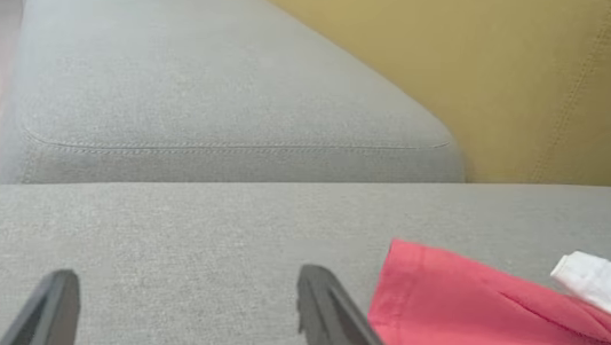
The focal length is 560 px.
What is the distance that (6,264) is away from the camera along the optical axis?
0.291m

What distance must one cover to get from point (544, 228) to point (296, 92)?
34.9 cm

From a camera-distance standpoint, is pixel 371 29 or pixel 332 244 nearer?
pixel 332 244

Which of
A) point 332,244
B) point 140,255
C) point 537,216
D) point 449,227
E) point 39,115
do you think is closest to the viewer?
point 140,255

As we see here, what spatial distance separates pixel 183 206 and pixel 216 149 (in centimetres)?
21.1

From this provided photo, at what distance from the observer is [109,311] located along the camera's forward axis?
0.887 feet

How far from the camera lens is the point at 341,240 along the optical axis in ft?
1.251

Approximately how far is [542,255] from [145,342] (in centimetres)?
28.2

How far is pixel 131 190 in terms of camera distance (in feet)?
1.371

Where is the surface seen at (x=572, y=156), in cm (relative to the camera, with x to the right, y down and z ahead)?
(30.4, -1.5, 72.9)

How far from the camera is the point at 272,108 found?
0.669 m

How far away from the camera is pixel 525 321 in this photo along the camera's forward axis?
12.09 inches

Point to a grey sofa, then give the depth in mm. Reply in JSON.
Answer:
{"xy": [184, 63], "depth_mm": 720}

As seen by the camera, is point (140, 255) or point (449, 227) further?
point (449, 227)

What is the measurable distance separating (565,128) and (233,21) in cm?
53.0

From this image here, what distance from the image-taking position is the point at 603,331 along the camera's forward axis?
0.301 meters

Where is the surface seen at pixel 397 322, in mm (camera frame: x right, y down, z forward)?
(47, 79, 301)

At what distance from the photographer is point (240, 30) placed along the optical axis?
0.916 m
